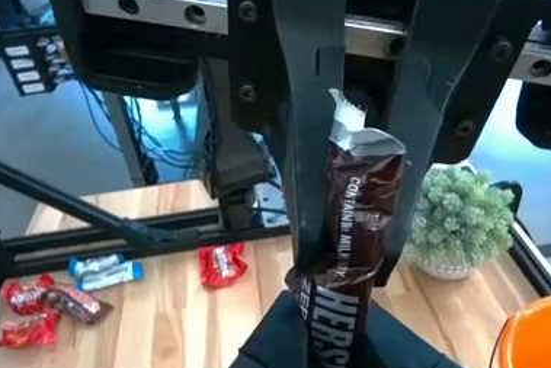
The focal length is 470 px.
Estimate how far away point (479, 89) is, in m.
0.127
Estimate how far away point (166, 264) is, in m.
0.697
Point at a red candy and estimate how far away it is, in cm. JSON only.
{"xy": [221, 264], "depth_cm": 67.1}
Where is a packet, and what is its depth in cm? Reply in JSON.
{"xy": [332, 288], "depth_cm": 8.5}
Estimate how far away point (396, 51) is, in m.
0.133
